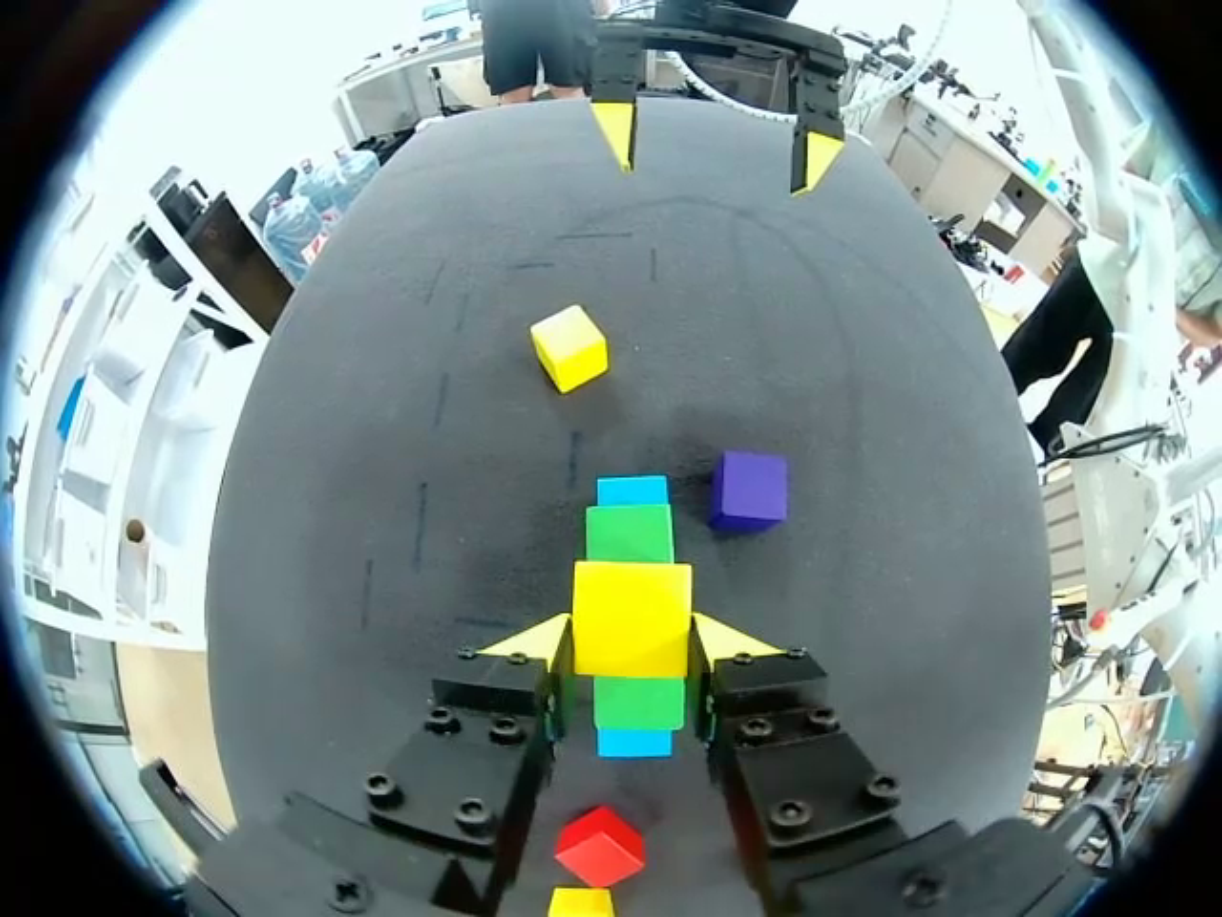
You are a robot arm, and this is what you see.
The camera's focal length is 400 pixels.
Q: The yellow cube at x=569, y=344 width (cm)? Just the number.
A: 3.3
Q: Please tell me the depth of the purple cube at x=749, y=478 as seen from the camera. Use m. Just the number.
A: 0.176
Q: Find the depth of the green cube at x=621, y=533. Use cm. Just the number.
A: 13.8
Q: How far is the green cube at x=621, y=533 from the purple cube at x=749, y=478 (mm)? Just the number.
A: 71
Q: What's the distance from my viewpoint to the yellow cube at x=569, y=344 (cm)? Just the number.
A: 19.8
